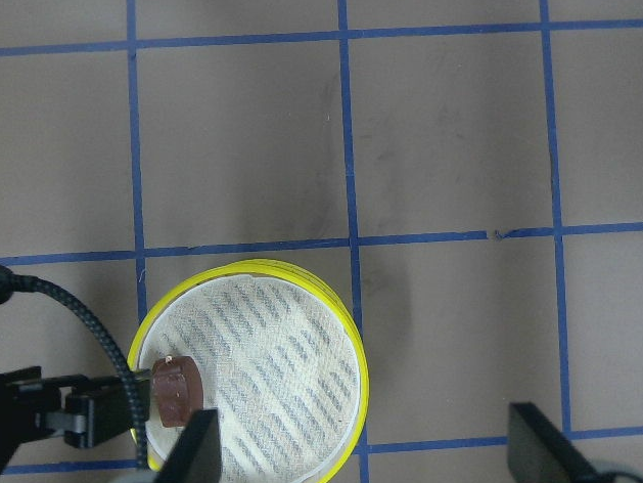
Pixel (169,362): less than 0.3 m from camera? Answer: no
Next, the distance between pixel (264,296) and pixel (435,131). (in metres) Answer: 0.274 m
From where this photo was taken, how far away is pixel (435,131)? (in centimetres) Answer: 54.4 cm
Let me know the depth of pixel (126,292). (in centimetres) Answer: 54.2 cm
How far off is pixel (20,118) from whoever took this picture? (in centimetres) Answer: 54.0 cm
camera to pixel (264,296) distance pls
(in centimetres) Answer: 46.0 cm
